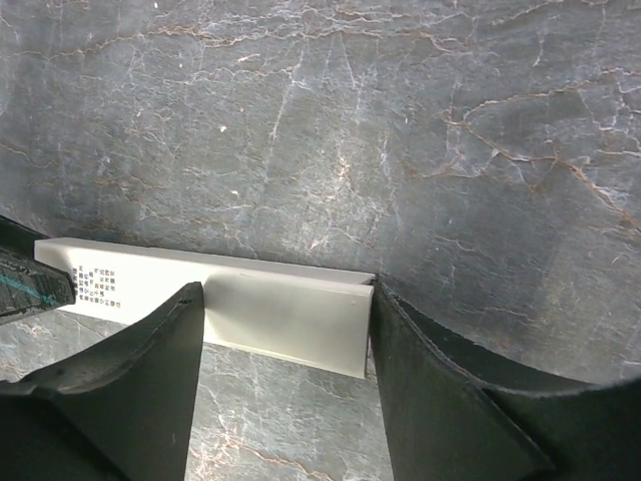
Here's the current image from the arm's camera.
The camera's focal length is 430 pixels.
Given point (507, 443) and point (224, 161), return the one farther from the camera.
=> point (224, 161)
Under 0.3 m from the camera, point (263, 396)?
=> yep
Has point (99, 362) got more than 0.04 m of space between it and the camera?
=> yep
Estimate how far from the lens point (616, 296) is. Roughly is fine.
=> 0.13 m
